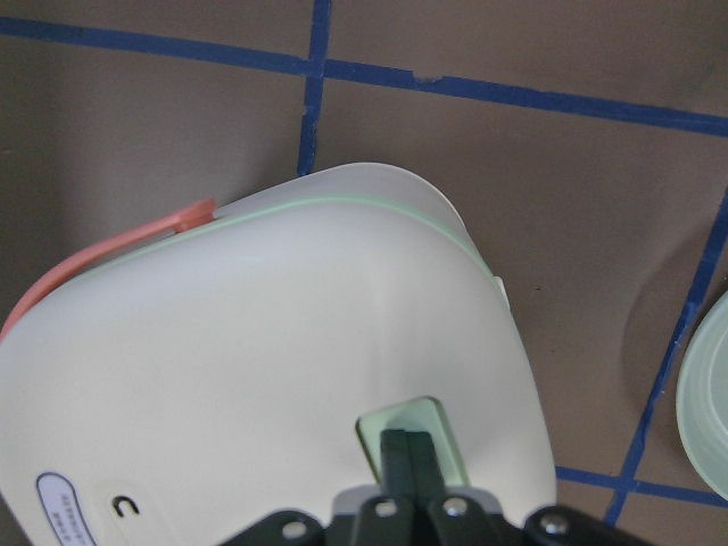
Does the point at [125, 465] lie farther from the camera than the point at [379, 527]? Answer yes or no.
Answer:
yes
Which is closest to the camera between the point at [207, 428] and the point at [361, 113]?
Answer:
the point at [207, 428]
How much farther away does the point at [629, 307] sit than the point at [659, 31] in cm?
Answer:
5.0 centimeters
